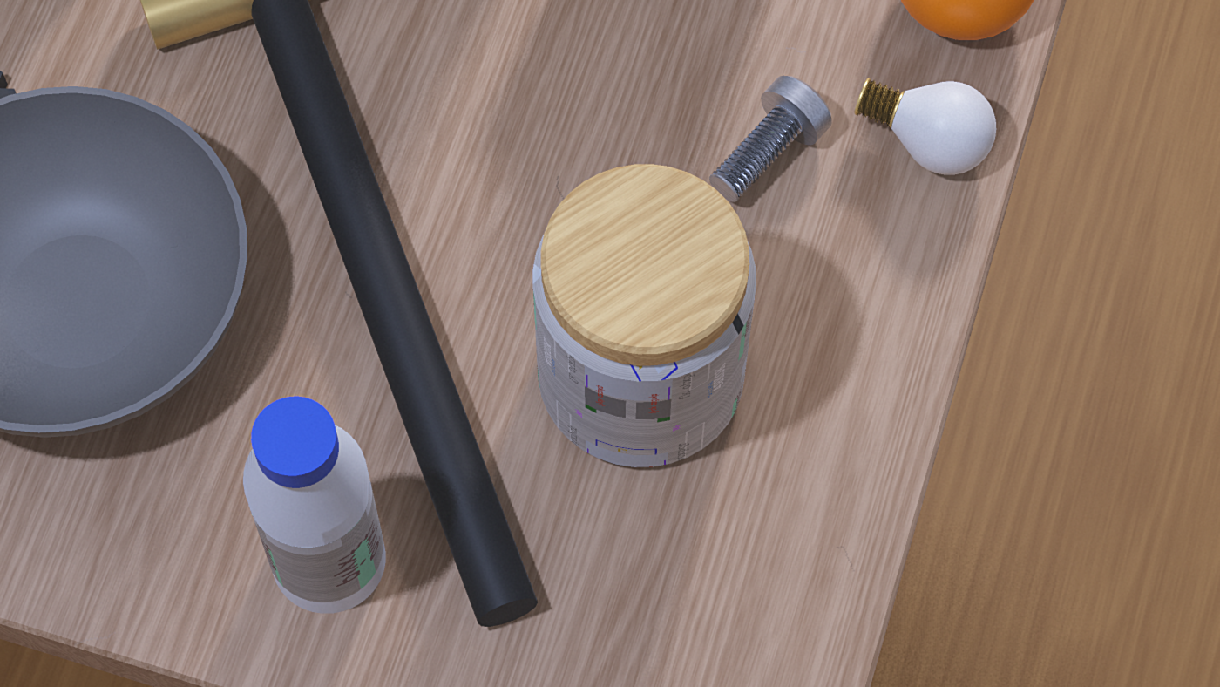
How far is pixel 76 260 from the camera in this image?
1.154 metres

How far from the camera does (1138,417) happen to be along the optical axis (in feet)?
6.852

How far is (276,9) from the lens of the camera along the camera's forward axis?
1.176 meters

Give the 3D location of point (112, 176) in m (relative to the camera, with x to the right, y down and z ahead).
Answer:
(-0.207, -0.070, 1.157)

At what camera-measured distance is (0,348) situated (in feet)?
3.731

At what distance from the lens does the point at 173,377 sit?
1.114m

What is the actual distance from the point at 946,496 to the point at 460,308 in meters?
0.974

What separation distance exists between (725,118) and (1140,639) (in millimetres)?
954

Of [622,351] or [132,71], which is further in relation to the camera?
[132,71]

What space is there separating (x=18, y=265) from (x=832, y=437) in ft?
1.129

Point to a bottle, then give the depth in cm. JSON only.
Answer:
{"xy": [314, 506], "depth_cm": 100.0}

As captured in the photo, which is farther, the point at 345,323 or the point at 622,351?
the point at 345,323

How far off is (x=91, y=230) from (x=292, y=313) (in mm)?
92

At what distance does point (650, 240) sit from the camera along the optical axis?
1.033 meters

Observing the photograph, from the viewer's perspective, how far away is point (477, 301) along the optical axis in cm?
115.1

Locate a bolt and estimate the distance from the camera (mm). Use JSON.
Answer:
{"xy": [773, 134], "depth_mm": 1158}

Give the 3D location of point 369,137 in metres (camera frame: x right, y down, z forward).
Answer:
(-0.102, -0.088, 1.181)

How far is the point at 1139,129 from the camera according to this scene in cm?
218.3

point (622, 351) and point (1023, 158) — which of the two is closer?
point (622, 351)
